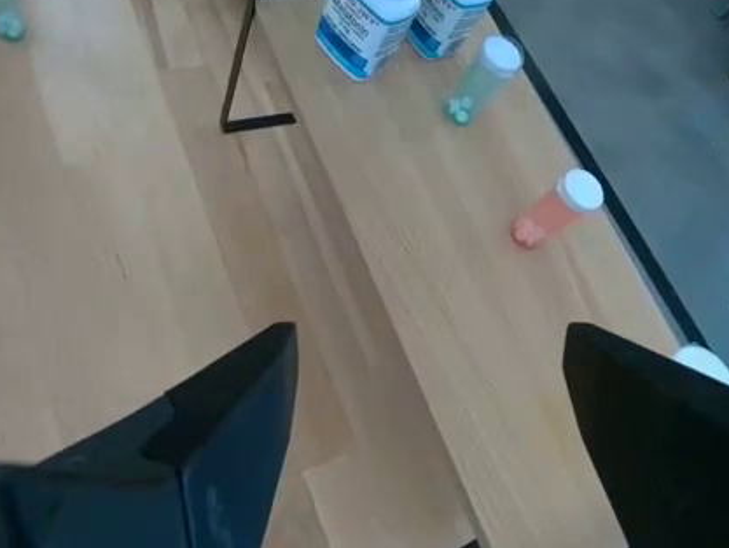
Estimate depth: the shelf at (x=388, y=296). 324 millimeters
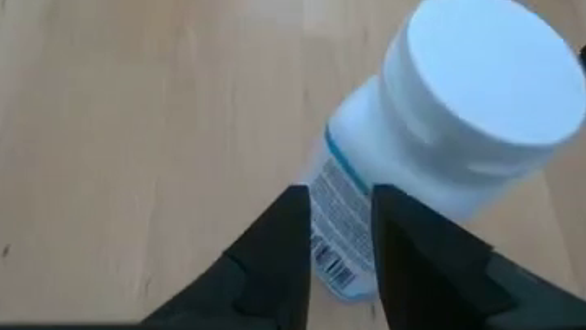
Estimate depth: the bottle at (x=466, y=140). 94 millimeters
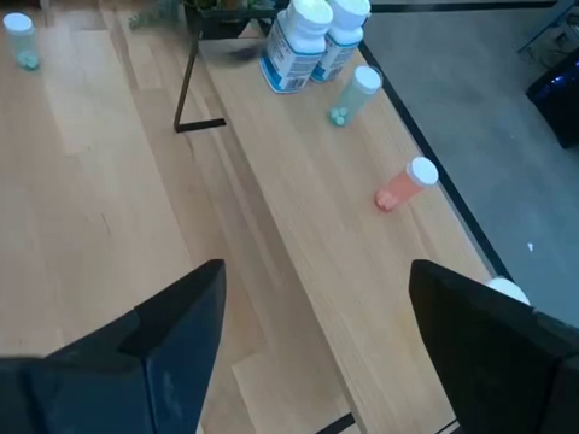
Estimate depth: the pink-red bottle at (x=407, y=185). 340 millimeters
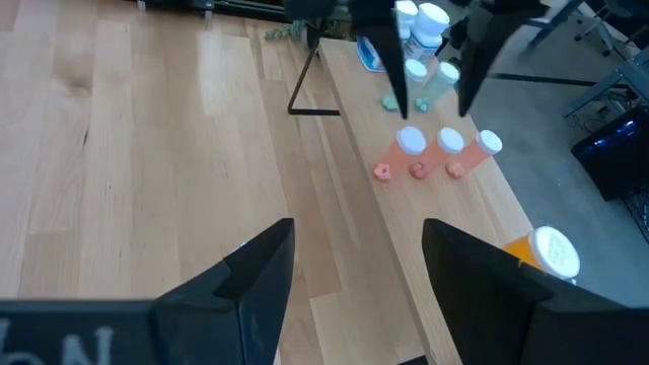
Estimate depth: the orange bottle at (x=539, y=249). 270 millimeters
